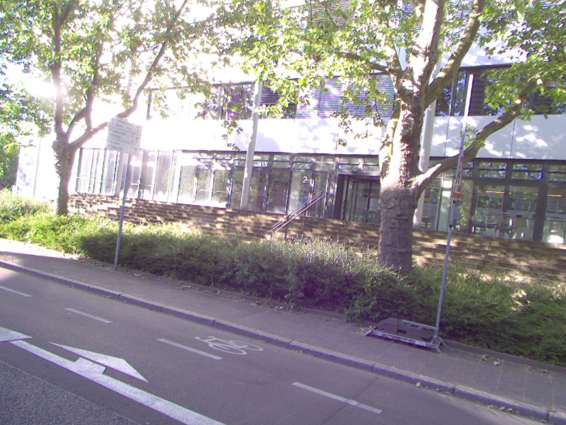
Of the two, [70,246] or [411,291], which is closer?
[411,291]

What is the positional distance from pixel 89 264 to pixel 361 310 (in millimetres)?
7122

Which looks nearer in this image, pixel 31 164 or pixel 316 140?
pixel 316 140

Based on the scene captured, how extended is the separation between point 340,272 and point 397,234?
1257mm

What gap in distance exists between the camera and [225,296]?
9.51 m

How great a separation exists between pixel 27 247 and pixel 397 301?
10.5m

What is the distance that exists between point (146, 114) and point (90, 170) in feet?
19.9

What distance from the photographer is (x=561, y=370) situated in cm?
681

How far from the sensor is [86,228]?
12.9 metres

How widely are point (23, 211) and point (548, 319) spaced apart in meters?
15.1

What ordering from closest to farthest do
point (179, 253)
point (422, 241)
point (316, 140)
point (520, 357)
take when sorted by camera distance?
point (520, 357), point (179, 253), point (422, 241), point (316, 140)

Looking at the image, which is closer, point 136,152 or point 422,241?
point 136,152

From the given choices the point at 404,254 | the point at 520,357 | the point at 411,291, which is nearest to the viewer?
the point at 520,357

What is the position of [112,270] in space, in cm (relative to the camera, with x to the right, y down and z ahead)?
(-416, 137, 1097)

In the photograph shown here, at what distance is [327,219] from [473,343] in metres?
11.1

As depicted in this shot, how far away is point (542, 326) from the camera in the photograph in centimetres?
752

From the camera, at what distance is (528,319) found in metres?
7.83

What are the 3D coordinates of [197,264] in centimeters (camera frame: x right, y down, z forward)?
(-192, 111, 1014)

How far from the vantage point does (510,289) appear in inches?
341

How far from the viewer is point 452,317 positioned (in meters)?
7.67

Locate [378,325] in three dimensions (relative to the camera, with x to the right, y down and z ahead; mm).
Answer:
(1633, 1879, 8017)

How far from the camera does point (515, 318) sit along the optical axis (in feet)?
25.0

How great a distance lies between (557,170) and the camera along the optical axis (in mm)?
22768
